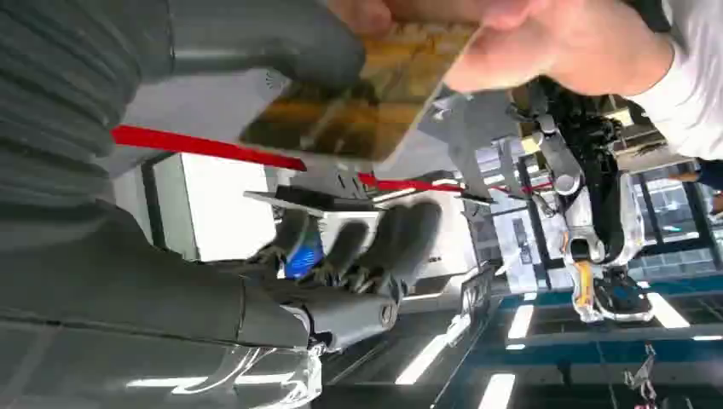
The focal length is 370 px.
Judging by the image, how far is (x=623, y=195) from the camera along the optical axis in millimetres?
1538

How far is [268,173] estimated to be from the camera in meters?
3.753

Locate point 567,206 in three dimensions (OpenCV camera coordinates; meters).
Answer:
(0.824, -0.003, 1.473)

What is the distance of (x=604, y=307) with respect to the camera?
1.605m

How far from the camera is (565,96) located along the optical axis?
1594mm

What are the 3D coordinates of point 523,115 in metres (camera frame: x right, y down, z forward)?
(0.706, -0.401, 1.603)

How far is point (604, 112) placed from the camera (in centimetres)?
155.8

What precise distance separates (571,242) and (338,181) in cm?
98.1

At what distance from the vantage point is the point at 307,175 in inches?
48.88

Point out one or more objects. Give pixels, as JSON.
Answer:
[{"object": "golden card", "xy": [367, 102]}]

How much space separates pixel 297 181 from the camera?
1234 mm

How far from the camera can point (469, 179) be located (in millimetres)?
3333
